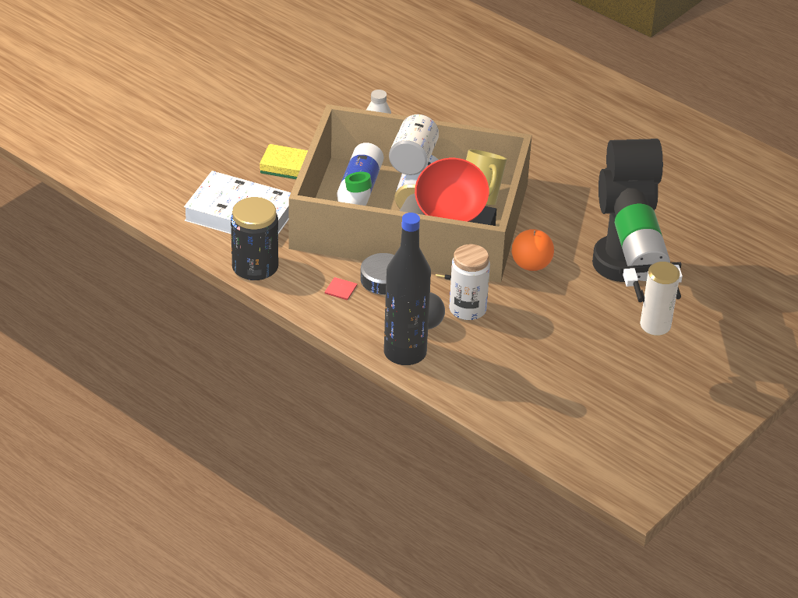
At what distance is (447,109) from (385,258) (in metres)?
0.530

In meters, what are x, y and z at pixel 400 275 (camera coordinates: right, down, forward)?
(0.003, -0.040, 3.663)

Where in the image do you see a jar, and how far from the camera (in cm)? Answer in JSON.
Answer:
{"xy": [254, 238], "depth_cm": 387.5}

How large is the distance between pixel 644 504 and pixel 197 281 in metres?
1.711

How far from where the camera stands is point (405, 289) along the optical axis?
3.673m

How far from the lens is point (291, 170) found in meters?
4.162

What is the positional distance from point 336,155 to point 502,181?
0.329m

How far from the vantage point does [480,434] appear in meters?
3.665

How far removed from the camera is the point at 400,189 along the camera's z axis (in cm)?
406.1

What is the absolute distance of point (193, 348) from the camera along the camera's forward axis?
4808 millimetres

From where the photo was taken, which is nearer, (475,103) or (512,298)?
(512,298)

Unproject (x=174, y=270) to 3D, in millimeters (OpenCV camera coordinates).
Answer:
(-518, -66, 5006)

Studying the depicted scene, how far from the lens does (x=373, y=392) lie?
4718mm

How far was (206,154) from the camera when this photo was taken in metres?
4.227

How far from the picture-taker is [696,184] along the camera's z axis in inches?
165.37

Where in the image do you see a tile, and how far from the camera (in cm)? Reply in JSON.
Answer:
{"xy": [340, 288], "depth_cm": 393.1}

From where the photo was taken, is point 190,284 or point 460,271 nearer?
point 460,271

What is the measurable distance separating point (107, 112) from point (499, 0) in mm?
1850

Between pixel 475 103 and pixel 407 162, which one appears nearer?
pixel 407 162
